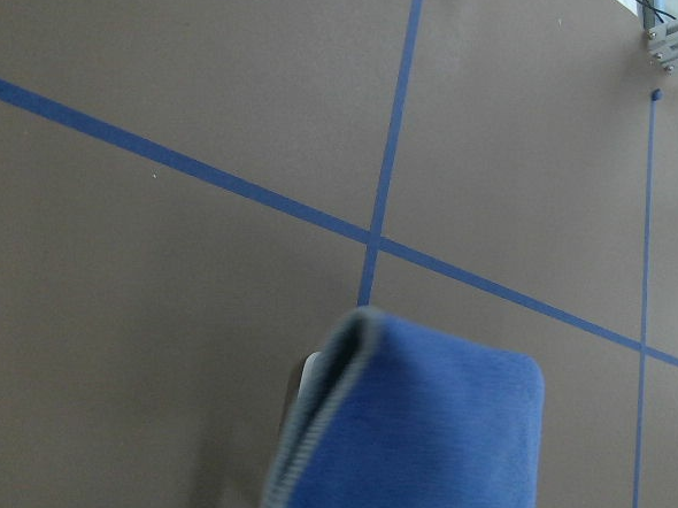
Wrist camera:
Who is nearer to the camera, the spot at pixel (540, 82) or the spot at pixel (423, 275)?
The closer one is the spot at pixel (423, 275).

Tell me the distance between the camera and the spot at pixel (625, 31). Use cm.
Roughly 65.0 centimetres from the viewpoint.

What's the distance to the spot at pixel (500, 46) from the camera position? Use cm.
49.6 centimetres from the camera.

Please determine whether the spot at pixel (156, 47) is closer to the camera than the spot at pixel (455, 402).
no

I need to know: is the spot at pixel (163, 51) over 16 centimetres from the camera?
yes

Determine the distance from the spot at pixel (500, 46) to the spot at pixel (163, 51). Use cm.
About 32.2 centimetres.

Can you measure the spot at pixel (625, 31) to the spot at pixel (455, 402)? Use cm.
roughly 61.9 centimetres

